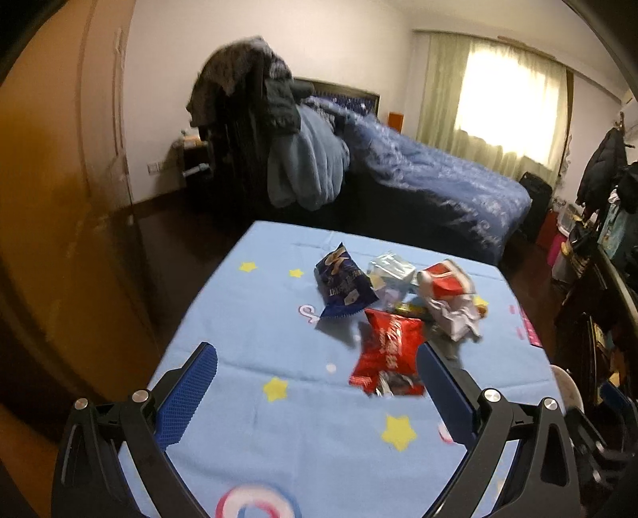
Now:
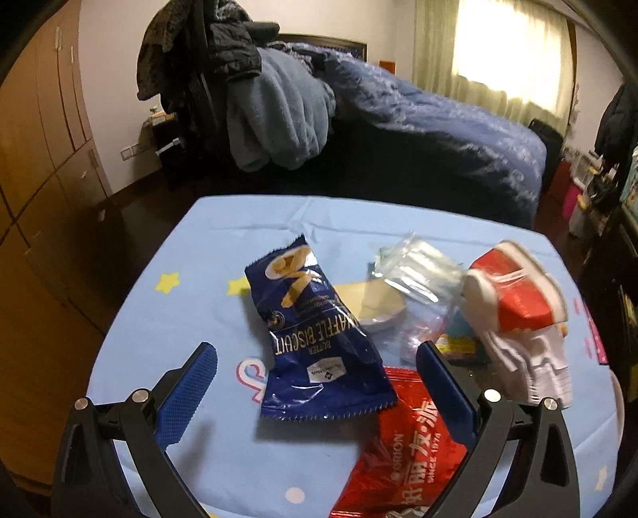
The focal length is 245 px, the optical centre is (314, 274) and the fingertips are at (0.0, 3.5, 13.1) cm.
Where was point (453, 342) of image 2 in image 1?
[411, 306]
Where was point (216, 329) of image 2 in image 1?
[285, 292]
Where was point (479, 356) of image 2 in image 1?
[427, 316]
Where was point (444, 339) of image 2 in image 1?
[406, 304]
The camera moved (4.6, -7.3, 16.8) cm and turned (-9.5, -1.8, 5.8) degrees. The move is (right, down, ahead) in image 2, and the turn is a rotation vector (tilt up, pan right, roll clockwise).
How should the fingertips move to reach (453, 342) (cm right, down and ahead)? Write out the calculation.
Match in image 1: (411, 306)
Lens distortion: too large to triangulate
Depth ~ 15.6 cm
Right of the camera ~ 10.3 cm
Down from the camera ~ 5.1 cm
Offset = (right, down, depth) - fingertips = (10.3, 5.1, 15.6) - (0.0, 3.5, 13.1) = (10.3, 1.6, 2.5) cm
Would closing now pinch that exact spot? no
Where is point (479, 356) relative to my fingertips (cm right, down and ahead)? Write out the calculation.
Match in image 1: (427, 316)
Lens distortion: too large to triangulate
Depth ~ 14.7 cm
Right of the camera ~ 12.5 cm
Down from the camera ~ 6.2 cm
Offset = (right, down, depth) - fingertips = (12.5, 6.2, 14.7) - (0.0, 3.5, 13.1) = (12.5, 2.7, 1.6) cm
Would closing now pinch that exact spot? no
